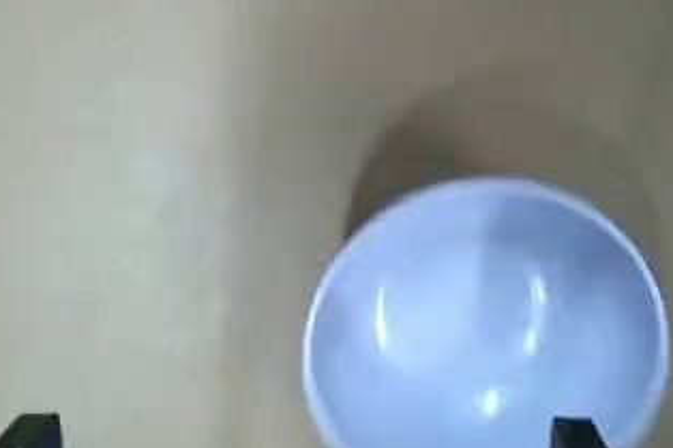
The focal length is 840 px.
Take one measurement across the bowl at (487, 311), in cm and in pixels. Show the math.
Actual size ≈ 13.7 cm
Edges: (303, 351), (667, 351)
Apparent size = 667 − 303 = 364 px
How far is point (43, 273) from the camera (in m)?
0.35
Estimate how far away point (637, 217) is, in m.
0.35
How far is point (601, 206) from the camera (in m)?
0.35
